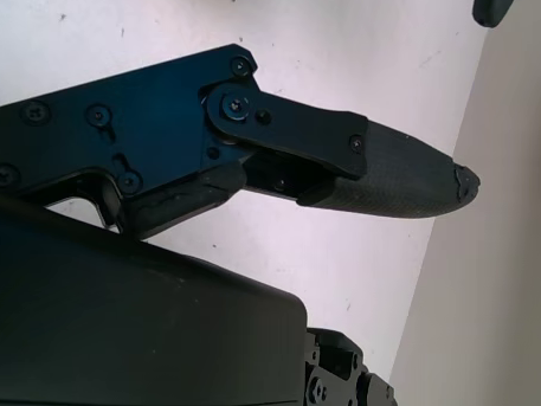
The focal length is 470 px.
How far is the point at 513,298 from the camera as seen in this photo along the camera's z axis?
33.70 inches

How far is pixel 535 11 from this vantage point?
1099 millimetres

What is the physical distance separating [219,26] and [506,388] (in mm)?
801

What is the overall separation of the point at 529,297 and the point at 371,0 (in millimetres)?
650

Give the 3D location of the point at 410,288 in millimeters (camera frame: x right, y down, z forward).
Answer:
(199, 121, 671)

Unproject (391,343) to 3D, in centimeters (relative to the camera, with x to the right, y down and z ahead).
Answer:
(16.0, 18.6, 62.4)

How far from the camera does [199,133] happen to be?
8.6 centimetres

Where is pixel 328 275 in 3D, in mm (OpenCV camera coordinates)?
(56, 69, 453)

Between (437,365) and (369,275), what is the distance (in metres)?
0.434

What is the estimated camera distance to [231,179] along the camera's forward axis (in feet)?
0.289

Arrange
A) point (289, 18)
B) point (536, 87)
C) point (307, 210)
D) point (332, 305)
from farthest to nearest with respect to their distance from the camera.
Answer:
1. point (536, 87)
2. point (332, 305)
3. point (307, 210)
4. point (289, 18)

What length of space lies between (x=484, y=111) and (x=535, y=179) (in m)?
0.178

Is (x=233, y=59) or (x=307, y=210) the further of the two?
(x=307, y=210)

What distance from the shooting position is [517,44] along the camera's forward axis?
1.083 m

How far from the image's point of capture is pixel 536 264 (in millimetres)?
863

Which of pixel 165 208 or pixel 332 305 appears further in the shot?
pixel 332 305

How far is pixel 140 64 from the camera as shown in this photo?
243 millimetres

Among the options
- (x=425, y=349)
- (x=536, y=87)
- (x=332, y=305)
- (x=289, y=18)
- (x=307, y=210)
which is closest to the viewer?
(x=289, y=18)

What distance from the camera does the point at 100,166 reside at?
7.7cm

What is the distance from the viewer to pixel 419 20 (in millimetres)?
581

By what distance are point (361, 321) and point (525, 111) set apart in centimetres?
73.5

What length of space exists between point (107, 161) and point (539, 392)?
0.911m

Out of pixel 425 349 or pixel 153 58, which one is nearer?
pixel 153 58
